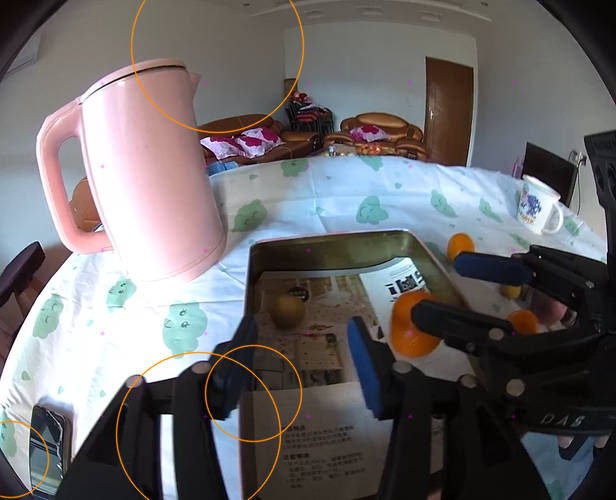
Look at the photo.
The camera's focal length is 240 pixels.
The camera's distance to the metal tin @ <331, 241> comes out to 20.6 centimeters.
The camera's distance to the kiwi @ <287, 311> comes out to 17.2 centimeters.
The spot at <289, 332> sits 17.6 centimeters from the camera.
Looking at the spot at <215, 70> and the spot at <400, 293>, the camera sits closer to the spot at <400, 293>.
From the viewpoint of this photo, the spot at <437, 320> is 9.8 centimeters away.
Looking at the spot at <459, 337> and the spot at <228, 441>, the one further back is the spot at <228, 441>.
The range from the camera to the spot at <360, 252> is 21.7 centimeters.
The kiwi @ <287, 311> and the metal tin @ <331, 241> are 7.5 centimeters apart.
